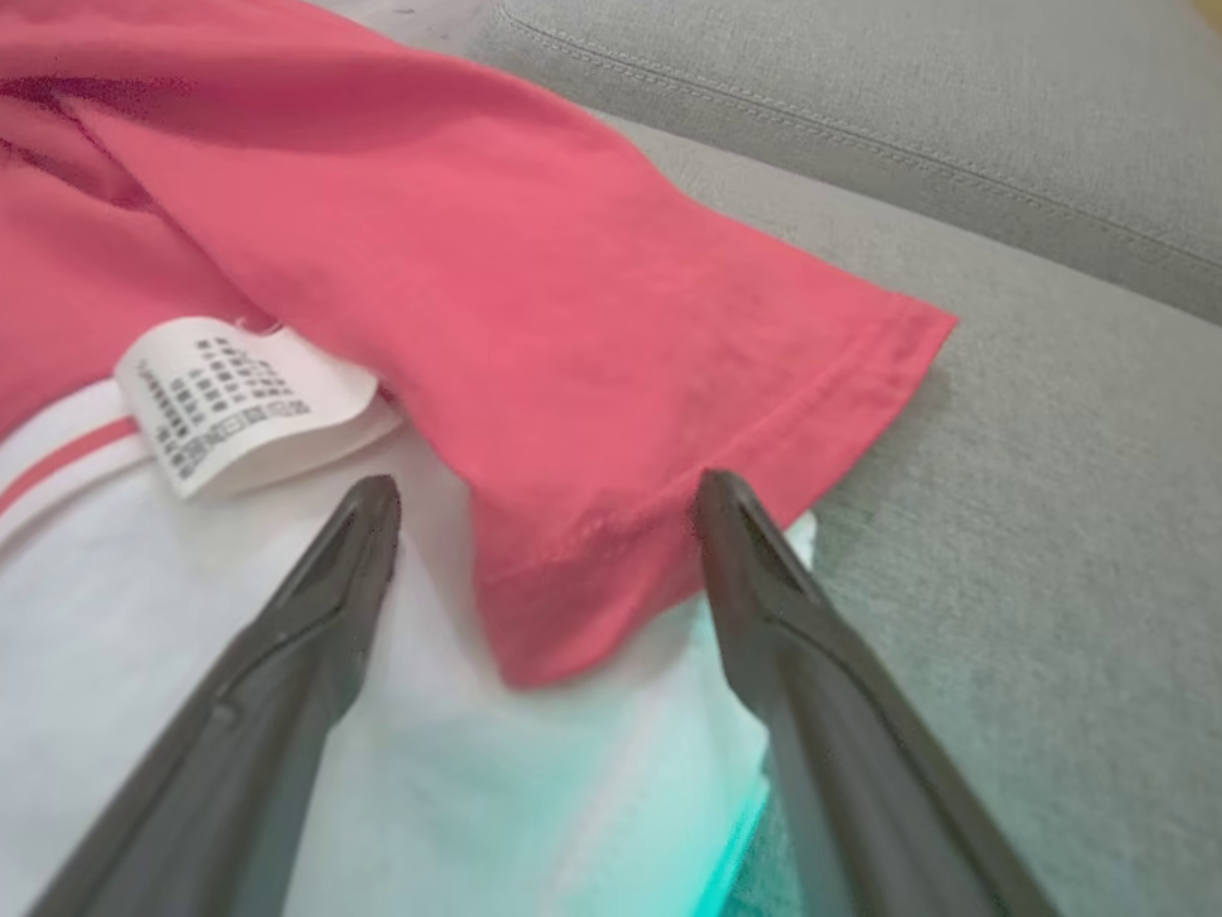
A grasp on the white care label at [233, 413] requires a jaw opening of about 0.029 m.
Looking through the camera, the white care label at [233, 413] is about 0.099 m away.
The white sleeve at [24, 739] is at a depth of 0.092 m.
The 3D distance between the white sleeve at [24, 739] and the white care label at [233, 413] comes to 0.049 m.
